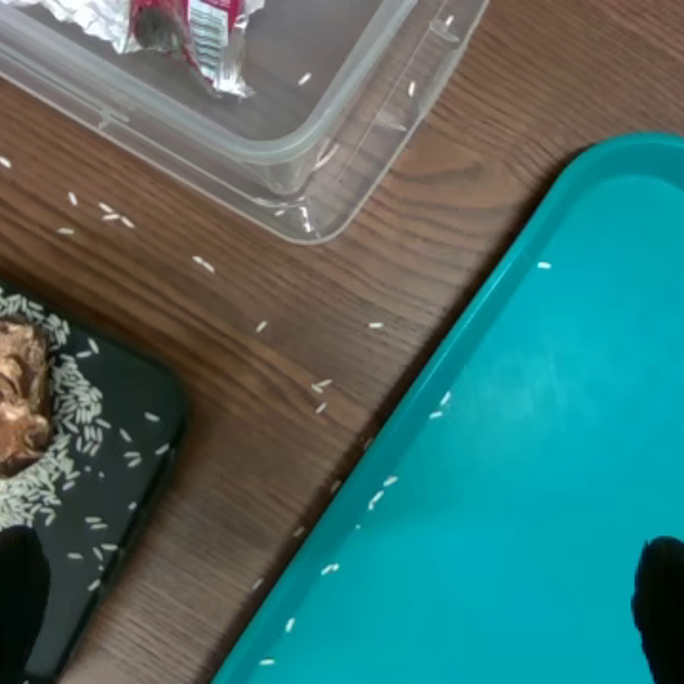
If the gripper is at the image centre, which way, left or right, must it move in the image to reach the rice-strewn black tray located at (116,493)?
left

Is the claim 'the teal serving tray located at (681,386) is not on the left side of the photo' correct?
yes

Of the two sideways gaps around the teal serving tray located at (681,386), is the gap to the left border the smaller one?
no

